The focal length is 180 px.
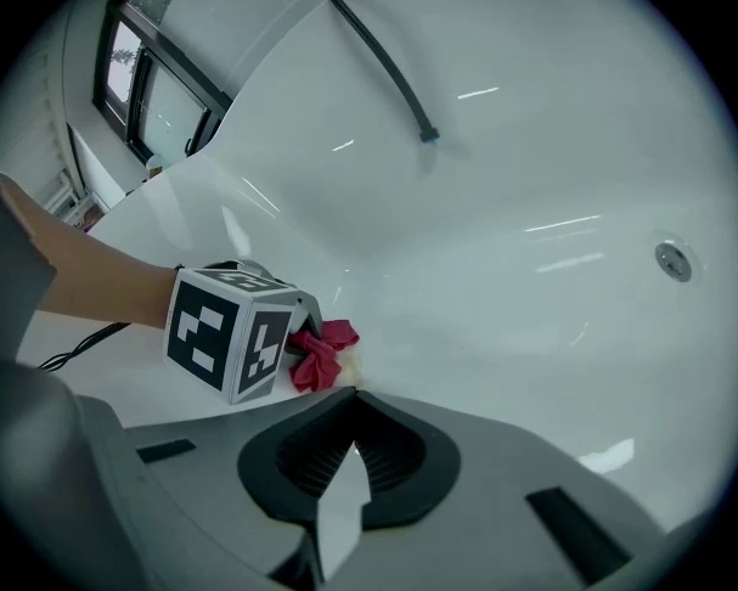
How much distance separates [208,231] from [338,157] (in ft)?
0.818

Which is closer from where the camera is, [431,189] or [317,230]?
[431,189]

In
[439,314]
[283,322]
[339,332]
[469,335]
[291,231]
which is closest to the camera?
[283,322]

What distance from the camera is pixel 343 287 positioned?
336 millimetres

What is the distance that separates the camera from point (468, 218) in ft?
0.832

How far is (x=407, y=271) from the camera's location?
0.304 metres

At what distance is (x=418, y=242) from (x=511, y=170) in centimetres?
17.9

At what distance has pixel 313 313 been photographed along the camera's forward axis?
0.767 ft

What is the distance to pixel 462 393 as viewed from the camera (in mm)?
162

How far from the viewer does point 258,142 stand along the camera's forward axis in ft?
0.816

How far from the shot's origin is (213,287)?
0.076 metres

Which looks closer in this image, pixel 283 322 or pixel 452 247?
pixel 283 322

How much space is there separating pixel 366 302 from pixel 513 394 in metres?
0.241

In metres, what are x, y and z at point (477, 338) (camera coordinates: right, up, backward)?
(0.122, -0.048, -0.188)

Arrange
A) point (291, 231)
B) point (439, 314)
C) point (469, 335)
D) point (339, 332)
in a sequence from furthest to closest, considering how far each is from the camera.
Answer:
point (291, 231) → point (339, 332) → point (439, 314) → point (469, 335)

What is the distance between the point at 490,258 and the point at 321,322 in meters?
0.259

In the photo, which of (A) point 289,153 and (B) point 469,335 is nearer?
(B) point 469,335

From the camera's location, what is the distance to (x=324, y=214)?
32.0 centimetres

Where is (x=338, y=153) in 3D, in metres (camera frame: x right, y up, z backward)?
(-0.045, 0.221, -0.243)

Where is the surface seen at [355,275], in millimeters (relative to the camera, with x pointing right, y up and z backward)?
(-25, 38, -344)

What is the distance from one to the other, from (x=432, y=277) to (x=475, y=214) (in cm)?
11.9

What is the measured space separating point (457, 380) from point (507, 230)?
224 mm

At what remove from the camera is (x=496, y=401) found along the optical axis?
0.458 ft
